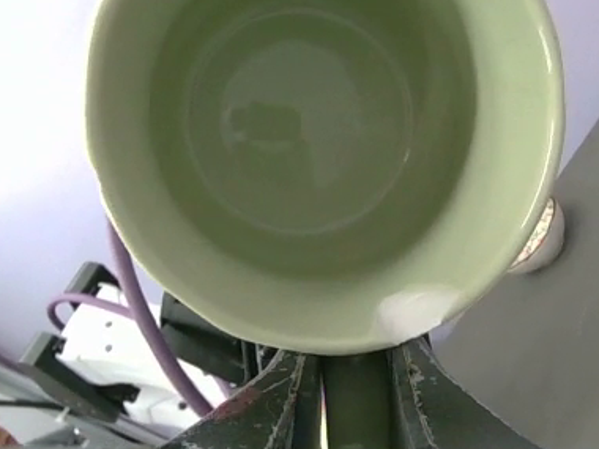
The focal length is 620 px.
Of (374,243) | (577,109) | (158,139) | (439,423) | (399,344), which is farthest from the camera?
(577,109)

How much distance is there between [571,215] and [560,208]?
0.037 meters

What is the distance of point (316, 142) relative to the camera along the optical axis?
16.3cm

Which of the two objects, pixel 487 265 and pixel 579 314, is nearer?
pixel 487 265

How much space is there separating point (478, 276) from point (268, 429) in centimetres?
5.9

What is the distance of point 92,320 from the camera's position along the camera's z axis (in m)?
0.466

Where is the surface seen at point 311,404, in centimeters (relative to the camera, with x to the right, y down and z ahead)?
(0.2, 2.7, 9.2)

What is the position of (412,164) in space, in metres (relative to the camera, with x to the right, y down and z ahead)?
(0.030, -0.016, 0.161)

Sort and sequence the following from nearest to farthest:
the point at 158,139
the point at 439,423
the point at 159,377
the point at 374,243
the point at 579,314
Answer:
1. the point at 439,423
2. the point at 158,139
3. the point at 374,243
4. the point at 159,377
5. the point at 579,314

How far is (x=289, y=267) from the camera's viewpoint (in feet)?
0.526

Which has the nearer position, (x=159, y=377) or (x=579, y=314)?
(x=159, y=377)

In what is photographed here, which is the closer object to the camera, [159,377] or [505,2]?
[505,2]

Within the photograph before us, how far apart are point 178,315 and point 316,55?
0.708 ft

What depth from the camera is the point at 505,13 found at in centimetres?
12.2

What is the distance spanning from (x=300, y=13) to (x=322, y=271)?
64 mm

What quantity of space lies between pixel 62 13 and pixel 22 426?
1.634 ft

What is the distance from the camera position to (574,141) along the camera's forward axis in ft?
2.574

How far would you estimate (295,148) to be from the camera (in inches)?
6.42

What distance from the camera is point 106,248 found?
0.790 meters

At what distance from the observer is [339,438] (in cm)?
13.1

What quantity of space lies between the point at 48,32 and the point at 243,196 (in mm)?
655

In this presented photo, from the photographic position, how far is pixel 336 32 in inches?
6.08

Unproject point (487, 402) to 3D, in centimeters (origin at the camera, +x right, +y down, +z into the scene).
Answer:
(20.2, 19.2, 63.8)
